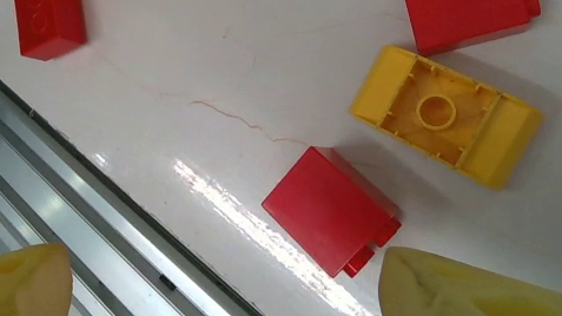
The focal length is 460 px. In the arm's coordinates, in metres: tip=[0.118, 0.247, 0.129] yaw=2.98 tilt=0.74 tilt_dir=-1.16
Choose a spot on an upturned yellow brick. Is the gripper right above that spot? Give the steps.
Upturned yellow brick: pixel (445, 114)
Going straight down, the gripper lands at: (328, 222)
Offset right in the picture ≈ 0.040 m
Offset up in the picture ≈ 0.039 m
Picture right, in the arm's axes = (cos(yaw), sin(yaw)) = (cos(2.98), sin(2.98)) = (-0.987, 0.161)
Picture up, in the arm's axes = (-sin(yaw), cos(yaw)) = (-0.161, -0.987)
Move = offset right * picture right + offset up * picture up = 0.040 * (-0.987, 0.161) + 0.039 * (-0.161, -0.987) = (-0.046, -0.032) m
New position = tip + move = (0.118, 0.247) + (-0.046, -0.032) = (0.072, 0.215) m
Length of the move = sqrt((-0.046)^2 + (-0.032)^2) = 0.056 m
Lined up (within 0.02 m)? 0.056 >= 0.02, so no
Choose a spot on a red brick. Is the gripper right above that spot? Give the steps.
Red brick: pixel (328, 209)
Going straight down, the gripper lands at: (328, 222)
Offset right in the picture ≈ -0.001 m
Offset up in the picture ≈ 0.005 m
Picture right, in the arm's axes = (cos(yaw), sin(yaw)) = (cos(2.98), sin(2.98)) = (-0.987, 0.161)
Picture up, in the arm's axes = (-sin(yaw), cos(yaw)) = (-0.161, -0.987)
Move = offset right * picture right + offset up * picture up = -0.001 * (-0.987, 0.161) + 0.005 * (-0.161, -0.987) = (0.000, -0.005) m
New position = tip + move = (0.118, 0.247) + (0.000, -0.005) = (0.118, 0.242) m
Length of the move = sqrt(0.000^2 + (-0.005)^2) = 0.005 m
Lined up (within 0.02 m)? 0.005 < 0.02, so yes
